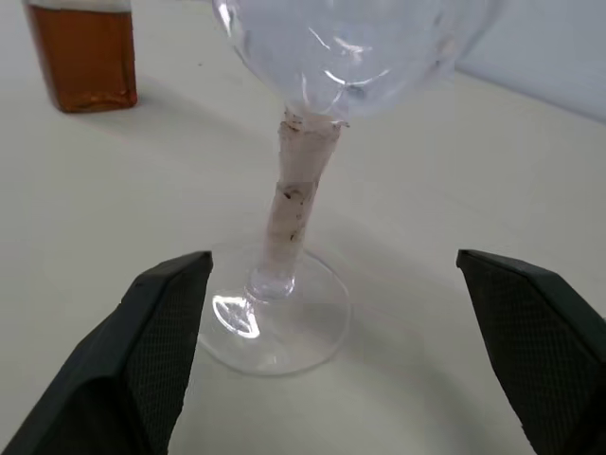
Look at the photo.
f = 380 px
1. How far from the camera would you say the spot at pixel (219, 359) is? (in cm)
approx. 12.5 cm
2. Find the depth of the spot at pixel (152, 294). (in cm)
approx. 7.0 cm
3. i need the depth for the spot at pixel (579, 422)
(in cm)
approx. 6.1 cm
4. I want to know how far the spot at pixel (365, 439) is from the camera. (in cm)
approx. 11.0 cm
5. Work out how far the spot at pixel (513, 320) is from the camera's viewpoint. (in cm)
approx. 7.7 cm
